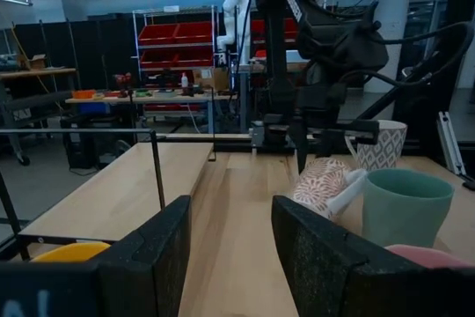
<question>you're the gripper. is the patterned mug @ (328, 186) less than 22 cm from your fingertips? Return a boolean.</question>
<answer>False</answer>
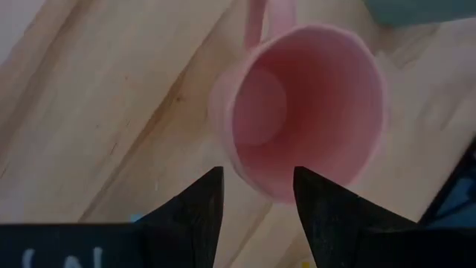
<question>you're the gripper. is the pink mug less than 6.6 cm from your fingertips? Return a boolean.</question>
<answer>False</answer>
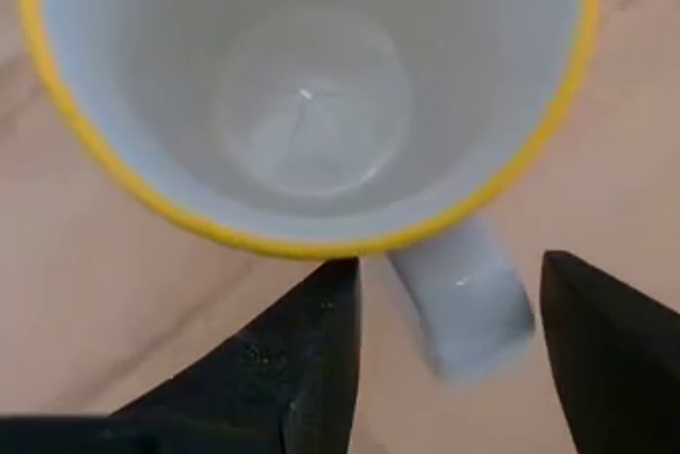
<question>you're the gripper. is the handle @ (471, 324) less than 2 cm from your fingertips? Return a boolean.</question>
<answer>True</answer>
